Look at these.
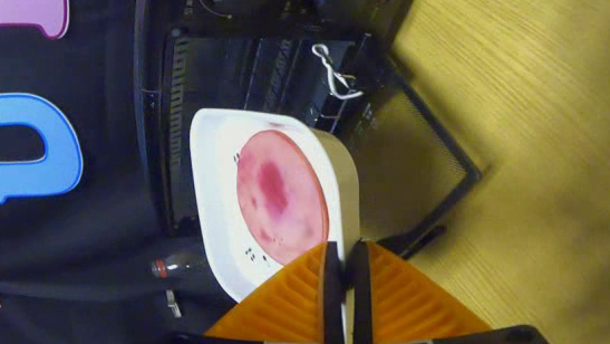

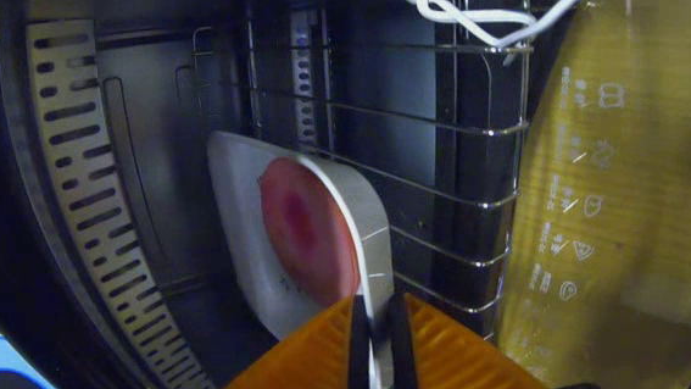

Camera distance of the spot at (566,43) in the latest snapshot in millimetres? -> Around 130 millimetres
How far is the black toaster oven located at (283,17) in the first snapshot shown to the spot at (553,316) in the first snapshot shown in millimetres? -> Around 299 millimetres
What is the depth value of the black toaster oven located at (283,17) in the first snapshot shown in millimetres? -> Around 207 millimetres
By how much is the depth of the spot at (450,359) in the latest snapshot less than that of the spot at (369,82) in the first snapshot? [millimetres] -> 155 millimetres
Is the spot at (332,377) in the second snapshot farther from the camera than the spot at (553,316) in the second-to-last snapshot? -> No
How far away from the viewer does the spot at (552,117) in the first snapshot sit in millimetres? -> Around 175 millimetres
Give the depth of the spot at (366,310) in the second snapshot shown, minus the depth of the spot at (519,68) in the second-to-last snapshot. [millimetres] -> -43 millimetres
